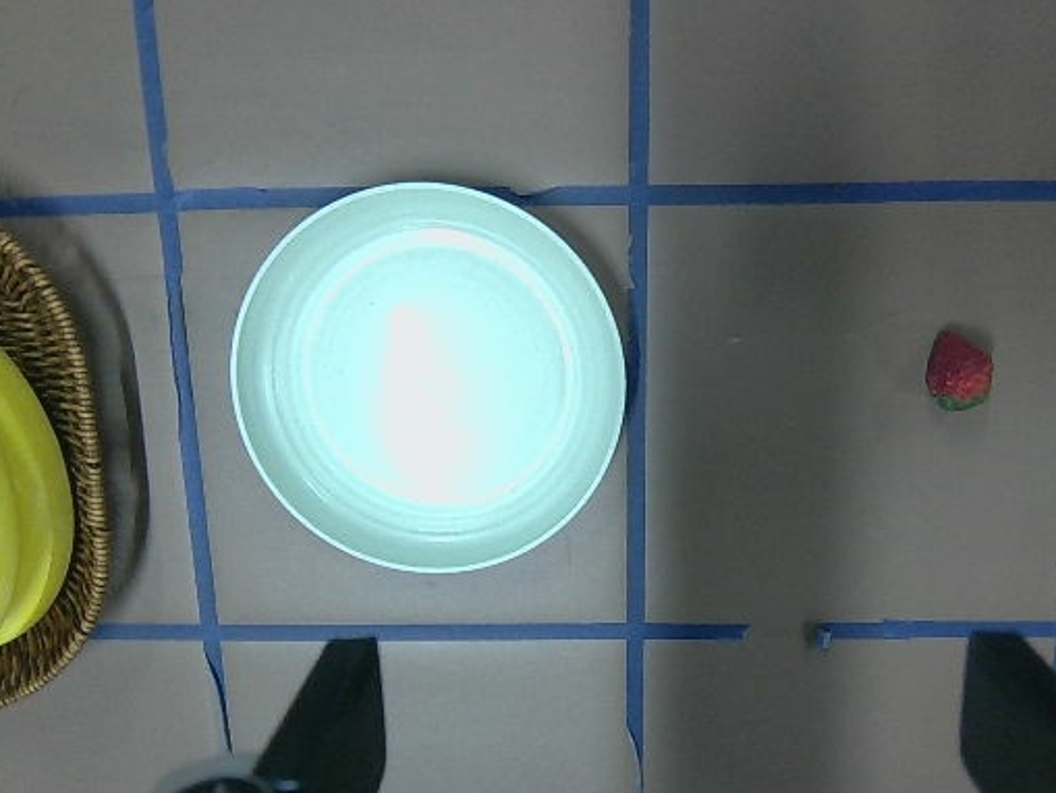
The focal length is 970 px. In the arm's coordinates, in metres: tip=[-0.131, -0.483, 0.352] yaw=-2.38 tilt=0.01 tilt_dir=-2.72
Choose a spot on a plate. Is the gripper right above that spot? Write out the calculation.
Plate: at (430, 383)
Spot straight below the gripper: (636, 361)
Gap right in the picture ≈ -0.106 m
Gap up in the picture ≈ -0.008 m
Picture right, in the arm's axes = (cos(yaw), sin(yaw)) = (cos(-2.38), sin(-2.38)) = (-0.724, -0.690)
Picture up, in the arm's axes = (-sin(yaw), cos(yaw)) = (0.690, -0.724)
Move = gap right * picture right + gap up * picture up = -0.106 * (-0.724, -0.690) + (-0.008) * (0.690, -0.724) = (0.071, 0.079) m
New position = tip + move = (-0.131, -0.483) + (0.071, 0.079) = (-0.060, -0.404) m
Length of the move = sqrt(0.071^2 + 0.079^2) = 0.106 m
Lined up (within 0.02 m)? 0.106 >= 0.02, so no
